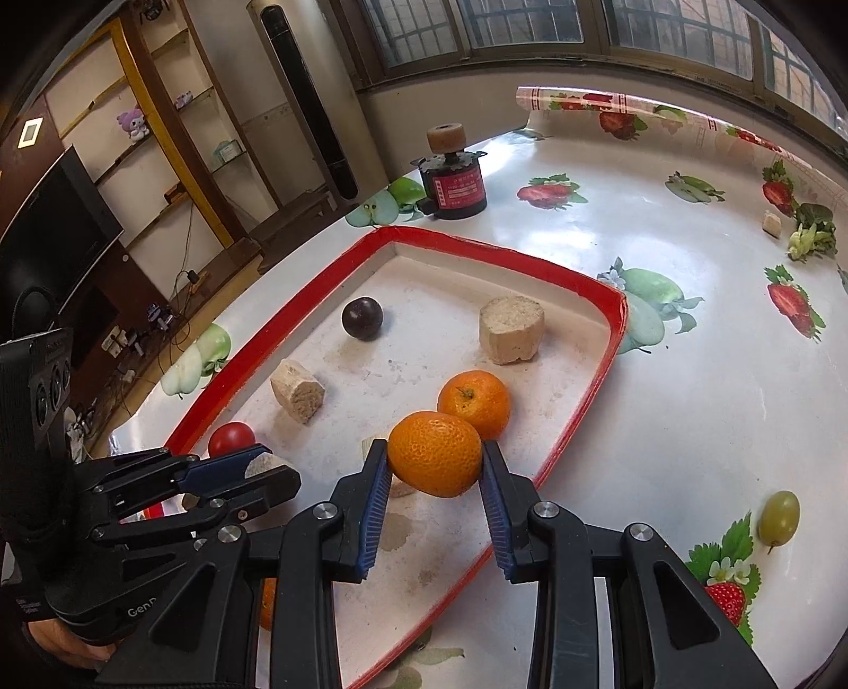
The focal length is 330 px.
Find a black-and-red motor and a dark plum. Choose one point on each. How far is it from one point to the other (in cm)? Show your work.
Black-and-red motor: pixel (455, 183), depth ~ 26.6 cm
Dark plum: pixel (362, 318), depth ~ 20.8 cm
Offset in the image plane ~ 15.1 cm
Depth offset = 26.6 - 20.8 = 5.8 cm
Distance = sqrt(offset in the image plane**2 + depth offset**2) = sqrt(15.1**2 + 5.8**2) = 16.2 cm
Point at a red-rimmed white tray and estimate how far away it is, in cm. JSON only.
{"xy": [604, 366], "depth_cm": 13.9}
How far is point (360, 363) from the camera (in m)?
0.21
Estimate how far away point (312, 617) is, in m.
0.04
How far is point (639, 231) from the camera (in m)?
0.23
